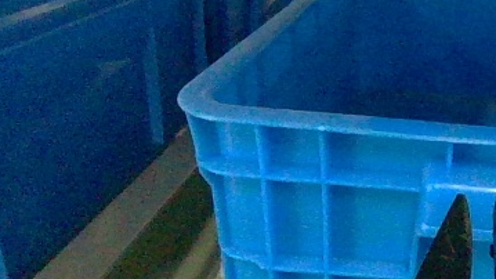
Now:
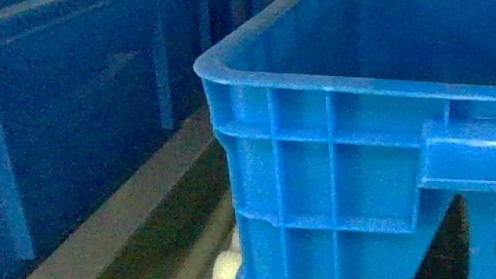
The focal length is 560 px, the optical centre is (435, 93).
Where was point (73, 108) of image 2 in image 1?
[56, 126]
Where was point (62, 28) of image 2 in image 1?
[46, 43]
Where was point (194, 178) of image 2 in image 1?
[182, 199]
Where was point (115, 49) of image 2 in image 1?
[103, 63]
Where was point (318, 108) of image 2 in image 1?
[311, 147]
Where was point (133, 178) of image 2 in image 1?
[118, 199]
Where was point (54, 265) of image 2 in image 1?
out of view
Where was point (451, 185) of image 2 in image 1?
hidden
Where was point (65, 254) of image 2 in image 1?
out of view
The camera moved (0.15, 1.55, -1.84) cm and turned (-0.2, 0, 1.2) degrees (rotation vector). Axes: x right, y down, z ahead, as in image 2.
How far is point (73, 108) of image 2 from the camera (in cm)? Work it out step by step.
Match in image 1: (56, 126)
Lens distortion: small
Without the rotation = (56, 126) rotated by (0.2, 0, -1.2) degrees = (57, 132)
Parallax in y = 132 - 108 = 24 px
Pixels from centre = 132 - 93 = 39 px
Depth = (focal length * move down - pixels from centre * move ahead) / parallax = (560 * 1.55 - 39 * (-1.84)) / 24 = (868 - (-71.76)) / 24 = 939.76 / 24 = 39.2 cm
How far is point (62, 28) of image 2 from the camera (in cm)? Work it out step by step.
Match in image 1: (46, 43)
Lens distortion: small
Without the rotation = (46, 43) rotated by (0.2, 0, -1.2) degrees = (45, 49)
Parallax in y = 49 - 28 = 21 px
Pixels from centre = 49 - 93 = -44 px
Depth = (focal length * move down - pixels from centre * move ahead) / parallax = (560 * 1.55 - (-44) * (-1.84)) / 21 = (868 - 80.96) / 21 = 787.04 / 21 = 37.5 cm
